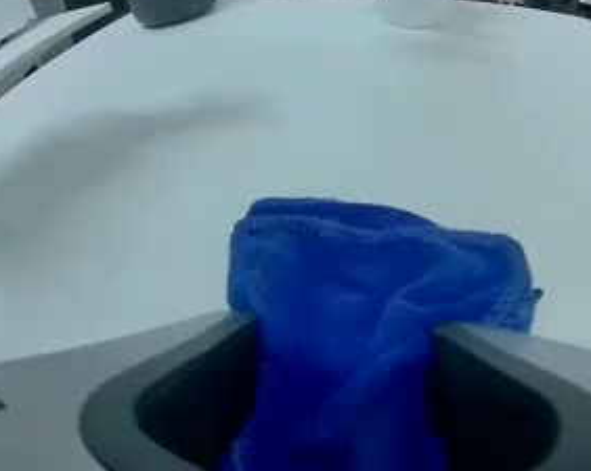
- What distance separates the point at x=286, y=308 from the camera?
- approx. 105 mm
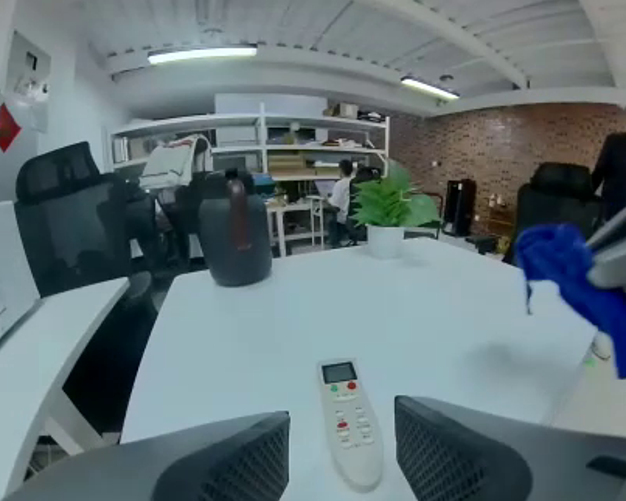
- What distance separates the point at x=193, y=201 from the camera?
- approx. 1429 mm
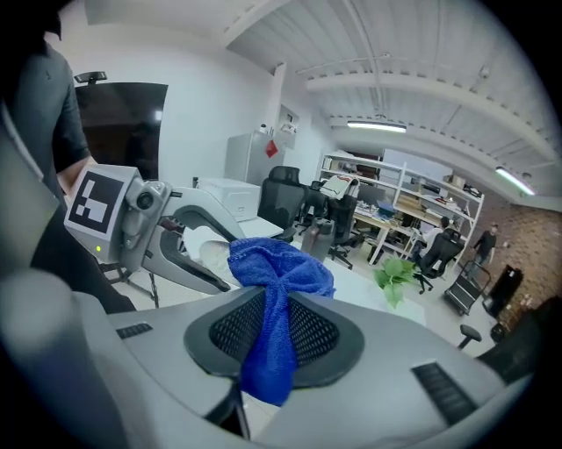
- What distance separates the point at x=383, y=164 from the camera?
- approx. 2267 mm
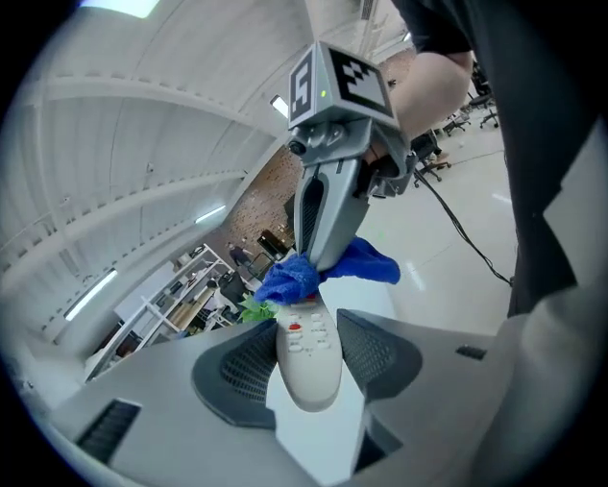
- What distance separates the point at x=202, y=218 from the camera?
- approx. 3223 mm
